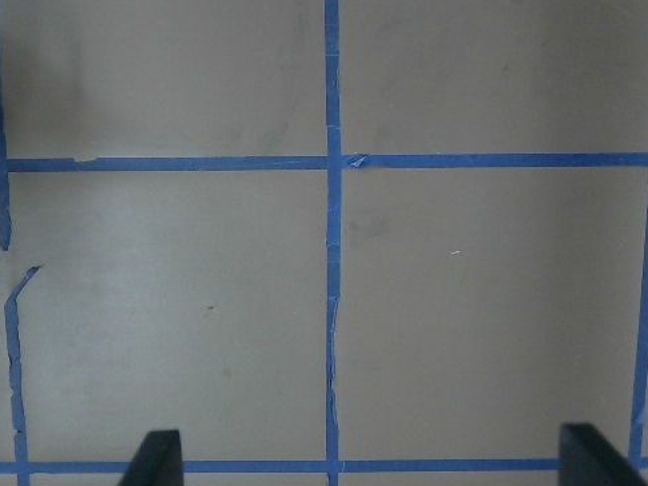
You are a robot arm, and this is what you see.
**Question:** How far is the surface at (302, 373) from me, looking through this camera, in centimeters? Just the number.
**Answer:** 49

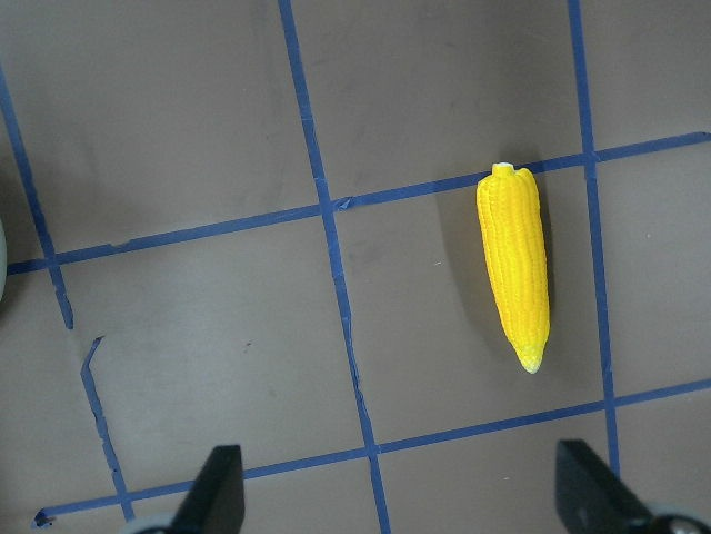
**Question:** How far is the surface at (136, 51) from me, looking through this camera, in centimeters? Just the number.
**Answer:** 42

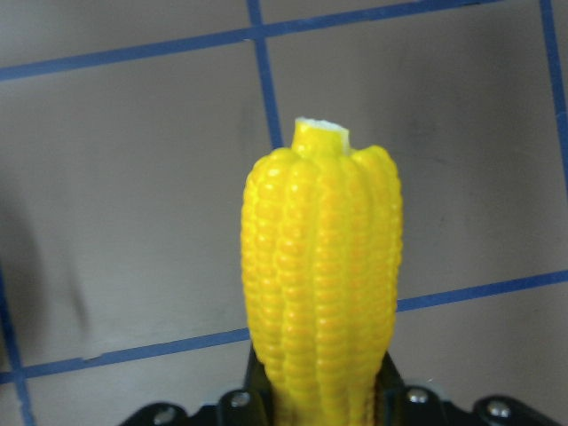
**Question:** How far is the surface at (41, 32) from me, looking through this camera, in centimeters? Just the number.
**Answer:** 32

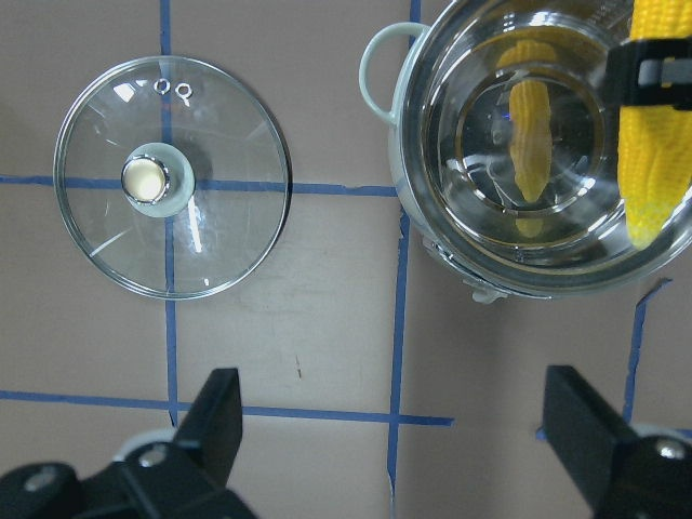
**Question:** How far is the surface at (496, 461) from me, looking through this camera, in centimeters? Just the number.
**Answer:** 54

